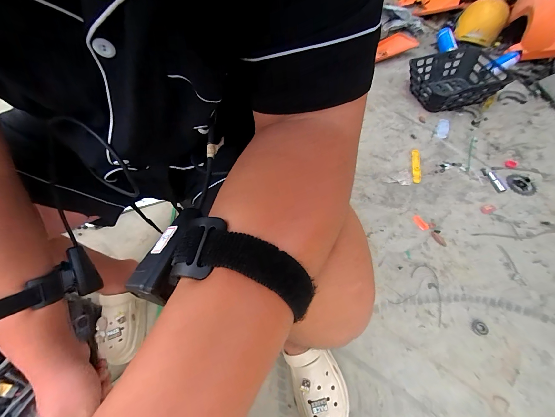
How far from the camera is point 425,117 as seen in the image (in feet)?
3.214

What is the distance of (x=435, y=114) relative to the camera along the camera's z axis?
94.9 centimetres

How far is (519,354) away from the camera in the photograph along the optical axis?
1.933ft

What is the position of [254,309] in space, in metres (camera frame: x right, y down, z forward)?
(-0.012, 0.050, 0.121)

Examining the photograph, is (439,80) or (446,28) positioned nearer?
(439,80)

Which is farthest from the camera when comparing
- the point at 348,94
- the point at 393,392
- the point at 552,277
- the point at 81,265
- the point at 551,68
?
the point at 551,68

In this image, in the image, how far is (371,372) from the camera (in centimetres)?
59.7

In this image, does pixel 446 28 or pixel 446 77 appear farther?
pixel 446 28

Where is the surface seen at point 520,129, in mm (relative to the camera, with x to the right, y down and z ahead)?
(894, -289, 892)

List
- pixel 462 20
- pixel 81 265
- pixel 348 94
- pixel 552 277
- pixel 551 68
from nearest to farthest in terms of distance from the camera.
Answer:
1. pixel 348 94
2. pixel 81 265
3. pixel 552 277
4. pixel 551 68
5. pixel 462 20

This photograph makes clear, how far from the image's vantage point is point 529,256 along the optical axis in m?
0.706

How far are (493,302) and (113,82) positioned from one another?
3.012 ft

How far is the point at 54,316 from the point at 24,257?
8.2cm

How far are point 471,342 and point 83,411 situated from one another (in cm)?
79.8

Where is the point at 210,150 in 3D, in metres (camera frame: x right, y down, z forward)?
(-0.064, -0.055, 0.229)

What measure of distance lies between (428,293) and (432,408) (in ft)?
0.853

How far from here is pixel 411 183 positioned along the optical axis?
84.9 cm

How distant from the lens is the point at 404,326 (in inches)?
25.24

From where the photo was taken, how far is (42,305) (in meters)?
0.287

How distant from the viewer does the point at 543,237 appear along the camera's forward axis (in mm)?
711

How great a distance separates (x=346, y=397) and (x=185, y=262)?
0.600 meters

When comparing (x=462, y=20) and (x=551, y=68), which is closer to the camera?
(x=551, y=68)

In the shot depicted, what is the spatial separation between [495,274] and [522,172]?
403 millimetres
